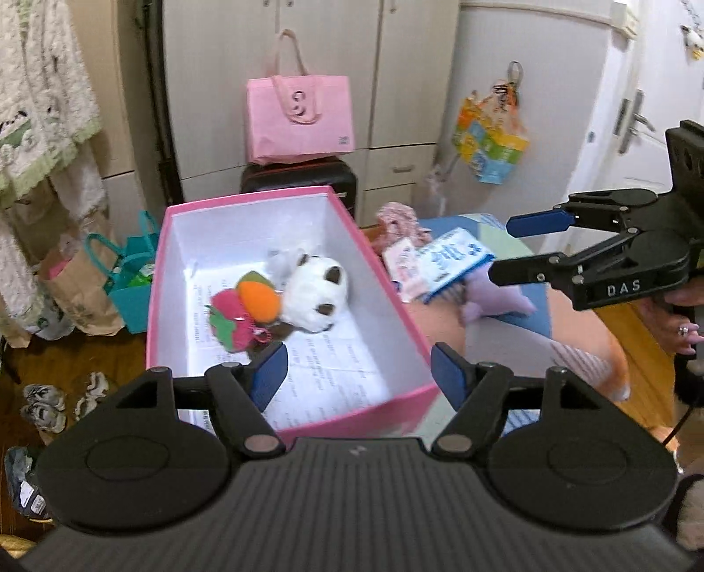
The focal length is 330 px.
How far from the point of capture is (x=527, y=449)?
5.2 cm

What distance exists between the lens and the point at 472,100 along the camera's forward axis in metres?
0.96

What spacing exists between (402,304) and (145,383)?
0.703 feet

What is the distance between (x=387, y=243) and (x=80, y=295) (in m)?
0.92

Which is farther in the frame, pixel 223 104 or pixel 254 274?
pixel 223 104

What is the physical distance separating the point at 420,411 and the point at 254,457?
205mm

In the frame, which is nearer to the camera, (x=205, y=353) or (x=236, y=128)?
(x=205, y=353)

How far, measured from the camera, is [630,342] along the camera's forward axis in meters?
1.20

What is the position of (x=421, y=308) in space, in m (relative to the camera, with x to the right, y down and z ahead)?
(0.085, 0.047, 0.415)

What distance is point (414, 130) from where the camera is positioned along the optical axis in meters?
1.24

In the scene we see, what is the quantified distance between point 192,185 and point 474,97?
1.00 meters

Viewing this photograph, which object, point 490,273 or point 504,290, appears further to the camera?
point 504,290

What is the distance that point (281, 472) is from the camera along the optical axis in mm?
49

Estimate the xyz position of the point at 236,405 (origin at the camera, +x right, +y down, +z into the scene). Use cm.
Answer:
(-3.0, 3.4, 7.4)

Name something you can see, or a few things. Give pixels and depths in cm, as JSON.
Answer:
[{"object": "pink box", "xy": [387, 282], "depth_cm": 28.7}]

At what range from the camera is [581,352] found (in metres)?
0.37

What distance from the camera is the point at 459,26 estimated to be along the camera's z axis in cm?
100.7

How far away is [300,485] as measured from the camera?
4.6 cm
